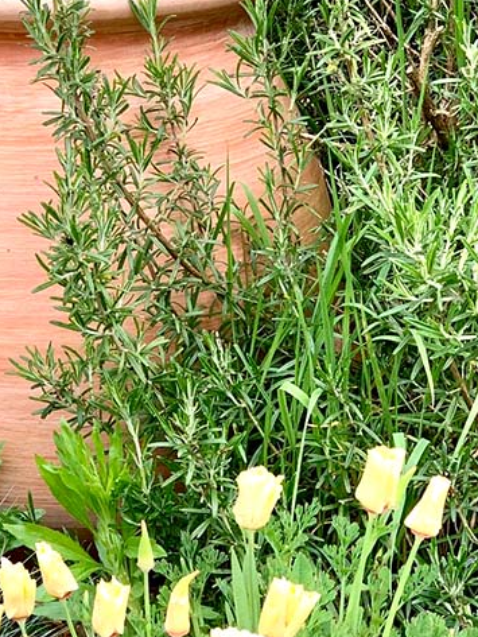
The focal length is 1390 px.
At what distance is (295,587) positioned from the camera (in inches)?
39.5

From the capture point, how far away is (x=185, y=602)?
1102 millimetres

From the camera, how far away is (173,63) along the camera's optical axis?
5.80ft

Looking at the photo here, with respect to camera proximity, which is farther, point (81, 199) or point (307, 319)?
point (307, 319)

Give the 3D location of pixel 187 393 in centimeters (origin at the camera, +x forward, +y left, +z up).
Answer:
(169, 6, -9)

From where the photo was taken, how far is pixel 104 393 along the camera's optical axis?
1.80 metres

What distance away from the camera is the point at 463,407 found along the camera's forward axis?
1637 millimetres

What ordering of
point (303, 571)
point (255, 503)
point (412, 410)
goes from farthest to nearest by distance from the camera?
1. point (412, 410)
2. point (303, 571)
3. point (255, 503)

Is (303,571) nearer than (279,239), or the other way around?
(303,571)

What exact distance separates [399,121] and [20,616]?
1.15 m

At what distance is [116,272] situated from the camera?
5.82ft

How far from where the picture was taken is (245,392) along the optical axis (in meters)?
1.79

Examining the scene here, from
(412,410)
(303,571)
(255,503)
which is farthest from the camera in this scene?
(412,410)

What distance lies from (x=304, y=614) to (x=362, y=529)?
85 centimetres

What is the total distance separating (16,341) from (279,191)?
446 millimetres

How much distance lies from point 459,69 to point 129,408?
59 cm

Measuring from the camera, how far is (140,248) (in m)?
1.78

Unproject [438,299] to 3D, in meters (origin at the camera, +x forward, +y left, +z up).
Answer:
(1.41, -0.20, 0.02)

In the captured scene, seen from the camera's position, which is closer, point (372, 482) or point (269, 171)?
point (372, 482)

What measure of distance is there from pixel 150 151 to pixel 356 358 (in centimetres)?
46

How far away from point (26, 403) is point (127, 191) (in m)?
0.45

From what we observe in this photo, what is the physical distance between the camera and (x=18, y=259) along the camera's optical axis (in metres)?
1.99

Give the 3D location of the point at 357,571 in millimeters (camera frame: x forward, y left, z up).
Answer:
(1328, -111, -238)
